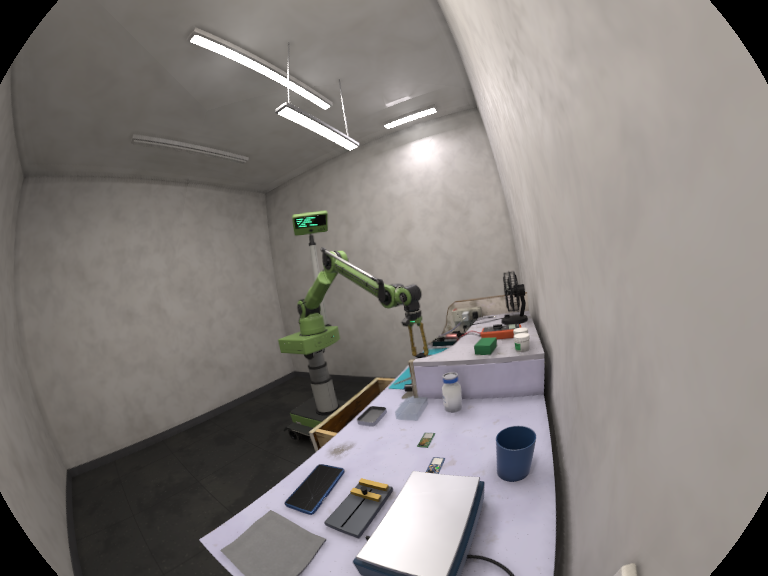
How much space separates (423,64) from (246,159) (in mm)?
1867

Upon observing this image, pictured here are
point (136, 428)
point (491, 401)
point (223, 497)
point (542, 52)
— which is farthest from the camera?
point (136, 428)

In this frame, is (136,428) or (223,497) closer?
(223,497)

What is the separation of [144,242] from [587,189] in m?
2.999

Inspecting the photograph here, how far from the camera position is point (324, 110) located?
1.778 metres

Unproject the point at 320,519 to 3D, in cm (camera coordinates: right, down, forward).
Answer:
(-11.2, 40.9, 32.5)

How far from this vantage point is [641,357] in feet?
0.387

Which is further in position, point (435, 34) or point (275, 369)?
point (275, 369)

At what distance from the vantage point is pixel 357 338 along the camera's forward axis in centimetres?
282.8

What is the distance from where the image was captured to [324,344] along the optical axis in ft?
5.533

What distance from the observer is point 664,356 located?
8.7cm

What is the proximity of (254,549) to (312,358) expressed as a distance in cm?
152.7

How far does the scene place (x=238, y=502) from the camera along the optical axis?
39.98 inches

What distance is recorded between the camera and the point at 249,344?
2816mm

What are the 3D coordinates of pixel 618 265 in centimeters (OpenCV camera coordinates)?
(19.3, -1.9, 15.4)

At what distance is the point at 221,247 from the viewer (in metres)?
2.619

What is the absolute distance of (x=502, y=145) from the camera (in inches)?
36.78

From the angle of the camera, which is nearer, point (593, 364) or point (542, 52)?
point (542, 52)

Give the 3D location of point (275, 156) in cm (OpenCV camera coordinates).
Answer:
(-113.6, -137.7, 234.5)

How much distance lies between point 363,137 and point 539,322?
239.0 centimetres

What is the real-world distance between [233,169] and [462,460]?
308.1 centimetres

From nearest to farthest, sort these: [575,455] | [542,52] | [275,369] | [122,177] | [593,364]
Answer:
1. [542,52]
2. [593,364]
3. [575,455]
4. [122,177]
5. [275,369]

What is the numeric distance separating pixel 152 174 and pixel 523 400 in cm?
327.9
